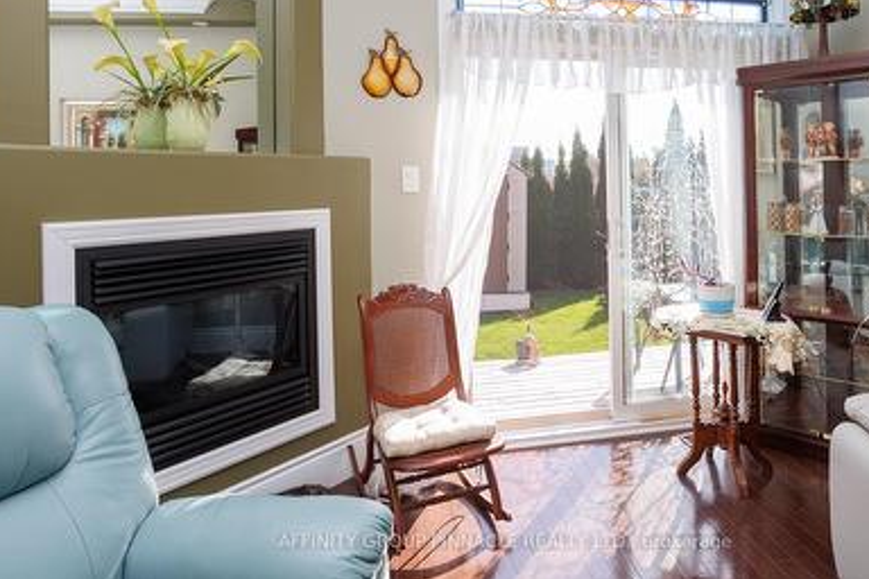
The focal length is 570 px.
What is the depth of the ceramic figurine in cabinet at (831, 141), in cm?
280.1
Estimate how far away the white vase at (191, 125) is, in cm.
210.2
